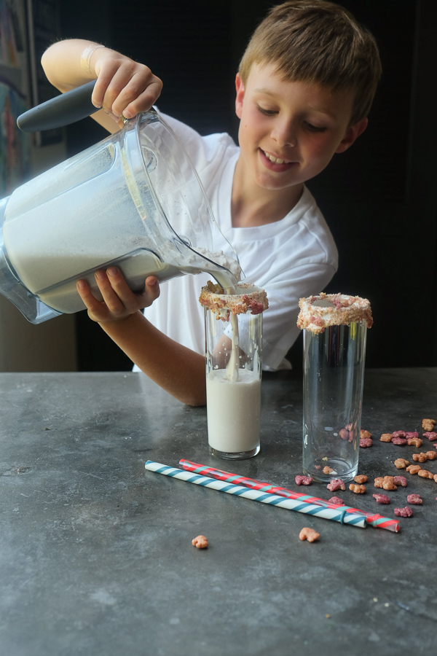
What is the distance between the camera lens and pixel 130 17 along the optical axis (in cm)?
213

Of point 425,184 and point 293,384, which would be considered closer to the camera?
point 293,384

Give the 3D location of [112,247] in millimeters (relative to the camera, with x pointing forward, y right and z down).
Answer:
(752, -131, -100)

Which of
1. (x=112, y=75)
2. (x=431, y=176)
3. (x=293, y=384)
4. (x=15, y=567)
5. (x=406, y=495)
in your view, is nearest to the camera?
(x=15, y=567)

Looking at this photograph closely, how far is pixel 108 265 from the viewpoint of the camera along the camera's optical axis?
78cm

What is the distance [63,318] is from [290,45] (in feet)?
5.12

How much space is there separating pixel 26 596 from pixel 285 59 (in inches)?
36.4

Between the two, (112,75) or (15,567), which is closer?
(15,567)

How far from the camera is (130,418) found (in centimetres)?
95

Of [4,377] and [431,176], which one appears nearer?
[4,377]

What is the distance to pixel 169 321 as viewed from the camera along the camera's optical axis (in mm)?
1345

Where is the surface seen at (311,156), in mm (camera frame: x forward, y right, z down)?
(1128, 172, -319)

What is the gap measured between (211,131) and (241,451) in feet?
5.43

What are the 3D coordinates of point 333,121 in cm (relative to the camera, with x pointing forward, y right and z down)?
(110, 21, -37)

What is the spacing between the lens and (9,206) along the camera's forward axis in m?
0.81

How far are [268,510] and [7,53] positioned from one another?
173 cm

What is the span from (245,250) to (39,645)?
2.96 ft

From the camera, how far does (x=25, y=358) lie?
203 centimetres

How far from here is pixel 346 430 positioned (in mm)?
763

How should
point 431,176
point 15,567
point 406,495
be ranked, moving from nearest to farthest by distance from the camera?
point 15,567 → point 406,495 → point 431,176

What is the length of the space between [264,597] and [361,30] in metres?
1.05

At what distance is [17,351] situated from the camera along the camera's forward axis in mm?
1965

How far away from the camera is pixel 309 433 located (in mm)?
777
